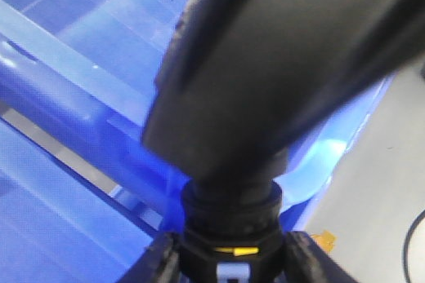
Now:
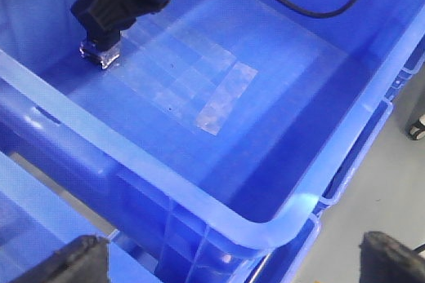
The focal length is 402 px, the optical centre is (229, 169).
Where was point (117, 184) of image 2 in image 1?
[110, 133]
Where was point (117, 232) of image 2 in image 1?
[118, 188]
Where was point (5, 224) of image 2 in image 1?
out of view
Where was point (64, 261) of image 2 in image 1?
on the gripper
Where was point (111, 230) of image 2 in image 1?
[112, 186]
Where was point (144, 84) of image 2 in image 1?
[140, 21]
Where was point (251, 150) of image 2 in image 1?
hidden
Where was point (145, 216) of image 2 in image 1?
[144, 169]
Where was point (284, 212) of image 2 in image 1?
[306, 162]
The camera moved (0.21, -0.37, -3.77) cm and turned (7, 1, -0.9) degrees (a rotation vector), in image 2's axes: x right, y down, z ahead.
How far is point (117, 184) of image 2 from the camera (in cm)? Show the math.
Same point in image 1: (110, 133)
Lens distortion: small
Corrected for the turn = (110, 133) rotated by (-7, -1, 0.9) degrees = (103, 180)
Disparity in x = 103 − 117 = -14 px
Pixels from centre = 103 − 229 = -126 px
Depth = (focal length × move right − pixels from centre × move ahead) / disparity = (402 × 0.21 − (-126) × (-3.77)) / (-14) = (84.42 − 475.02) / (-14) = -390.6 / (-14) = 27.9 cm
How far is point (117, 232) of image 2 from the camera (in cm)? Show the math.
Same point in image 1: (118, 188)
Lens distortion: small
Corrected for the turn = (118, 188) rotated by (-7, -1, 0.9) degrees = (108, 236)
Disparity in x = 108 − 117 = -9 px, too small to triangulate
Depth ≈ 38.8 cm
